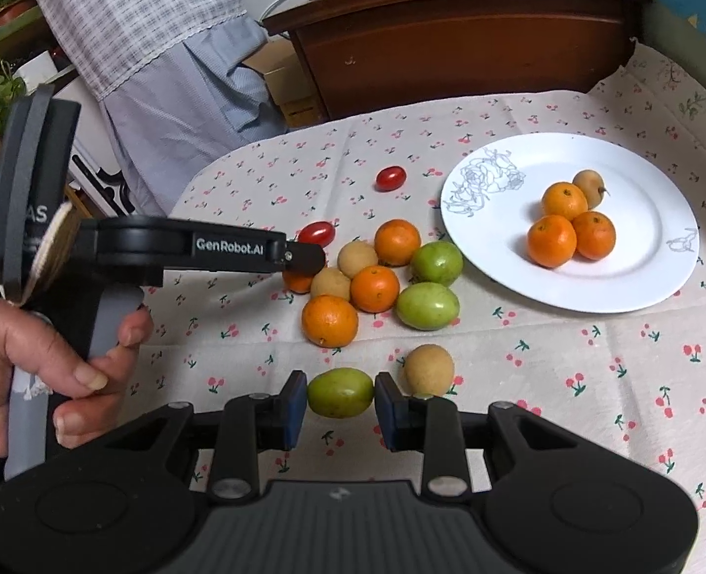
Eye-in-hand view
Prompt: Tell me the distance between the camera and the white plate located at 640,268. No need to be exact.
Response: About 0.18 m.

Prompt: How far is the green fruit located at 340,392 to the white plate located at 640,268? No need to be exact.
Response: About 0.20 m.

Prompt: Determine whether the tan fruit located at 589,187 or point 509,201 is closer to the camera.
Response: The tan fruit located at 589,187.

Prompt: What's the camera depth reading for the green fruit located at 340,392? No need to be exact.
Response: About 0.14 m.

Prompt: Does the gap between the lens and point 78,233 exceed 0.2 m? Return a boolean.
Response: False

